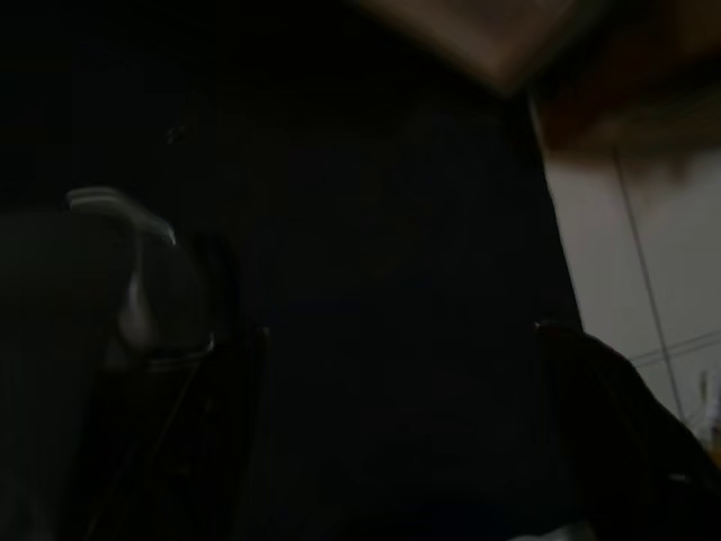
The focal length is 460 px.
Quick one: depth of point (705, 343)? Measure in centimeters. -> Close to 67 centimeters.
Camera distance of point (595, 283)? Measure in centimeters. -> I'd say 63 centimeters.
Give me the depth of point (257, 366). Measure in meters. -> The camera is 0.10 meters from point (257, 366).
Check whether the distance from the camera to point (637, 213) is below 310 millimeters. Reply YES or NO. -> NO
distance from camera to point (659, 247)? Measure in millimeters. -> Estimated at 652 millimeters.
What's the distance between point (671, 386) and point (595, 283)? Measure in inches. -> Straight line: 8 inches.
